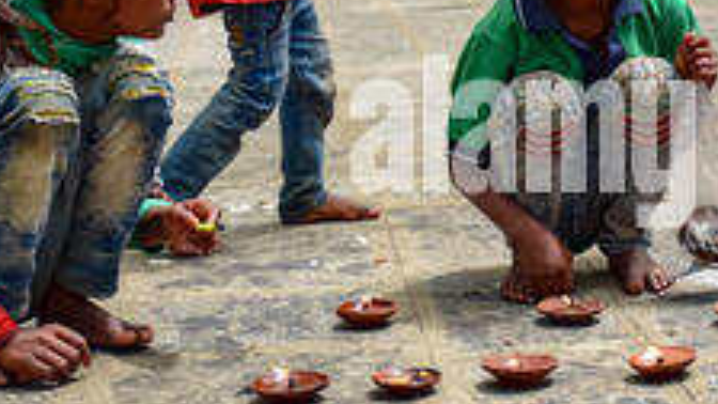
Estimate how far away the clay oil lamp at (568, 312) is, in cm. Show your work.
Endpoints: (535, 310), (601, 310)
True size ≈ 12.9 cm
Size in the image = 601 − 535 = 66 px
Focal length ≈ 1640 px
Distance = focal length × true size ÷ size in the image = 1640 × 12.9 ÷ 66 = 320.5 cm
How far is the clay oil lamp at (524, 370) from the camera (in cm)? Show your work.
Endpoints: (482, 370), (558, 366)
True size ≈ 13.0 cm
Size in the image = √((558 − 482)² + (370 − 366)²) = 76 px
Distance = focal length × true size ÷ size in the image = 1640 × 13.0 ÷ 76 = 280.5 cm
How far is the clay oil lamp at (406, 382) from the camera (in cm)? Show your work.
Endpoints: (373, 386), (441, 379)
True size ≈ 11.7 cm
Size in the image = √((441 − 373)² + (386 − 379)²) = 68 px
Distance = focal length × true size ÷ size in the image = 1640 × 11.7 ÷ 68 = 282.2 cm
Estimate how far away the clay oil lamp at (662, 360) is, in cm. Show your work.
Endpoints: (628, 363), (696, 357)
True size ≈ 11.8 cm
Size in the image = √((696 − 628)² + (363 − 357)²) = 68 px
Distance = focal length × true size ÷ size in the image = 1640 × 11.8 ÷ 68 = 284.6 cm
